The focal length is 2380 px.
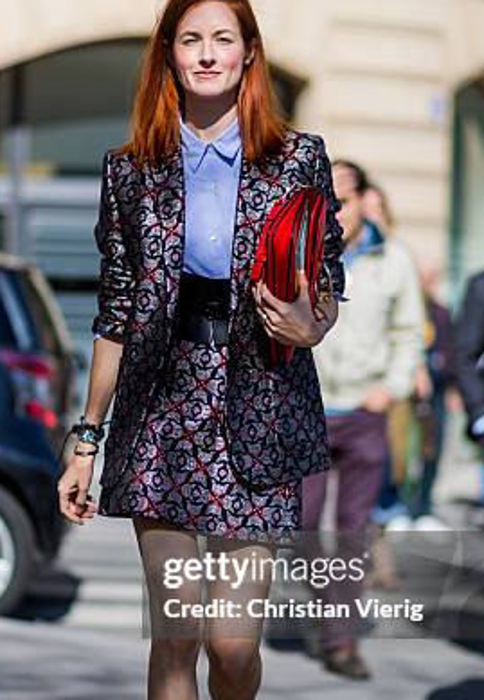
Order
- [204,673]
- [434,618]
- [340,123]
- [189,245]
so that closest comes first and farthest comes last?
[189,245]
[204,673]
[434,618]
[340,123]

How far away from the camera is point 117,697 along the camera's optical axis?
322 inches

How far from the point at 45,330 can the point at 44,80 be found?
8.38 meters

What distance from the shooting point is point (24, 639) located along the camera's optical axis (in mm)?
9468

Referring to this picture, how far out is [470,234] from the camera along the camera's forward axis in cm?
2166

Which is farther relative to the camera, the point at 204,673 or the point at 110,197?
the point at 204,673

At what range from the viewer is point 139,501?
5.08m

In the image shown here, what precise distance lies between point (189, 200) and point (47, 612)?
6333 mm

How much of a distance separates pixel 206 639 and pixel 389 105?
14324mm

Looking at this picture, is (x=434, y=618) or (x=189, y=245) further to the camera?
(x=434, y=618)

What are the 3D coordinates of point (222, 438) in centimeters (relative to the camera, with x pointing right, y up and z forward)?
(-4, -19, 509)

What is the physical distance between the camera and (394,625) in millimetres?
10352

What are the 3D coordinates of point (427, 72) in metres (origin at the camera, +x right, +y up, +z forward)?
(1.52, 2.27, 19.54)

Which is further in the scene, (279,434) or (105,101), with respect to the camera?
(105,101)

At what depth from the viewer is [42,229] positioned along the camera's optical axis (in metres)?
18.9

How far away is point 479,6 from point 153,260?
15.3m

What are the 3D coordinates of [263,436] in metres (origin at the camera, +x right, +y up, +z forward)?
(0.05, -0.19, 5.10)

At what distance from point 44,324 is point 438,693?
3023mm

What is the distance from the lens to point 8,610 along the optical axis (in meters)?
10.5

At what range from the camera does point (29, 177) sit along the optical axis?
1892 cm

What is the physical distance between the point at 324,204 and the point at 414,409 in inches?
355

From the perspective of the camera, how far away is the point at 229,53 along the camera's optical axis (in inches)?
202

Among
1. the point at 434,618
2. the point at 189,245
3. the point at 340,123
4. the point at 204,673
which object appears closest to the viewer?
the point at 189,245
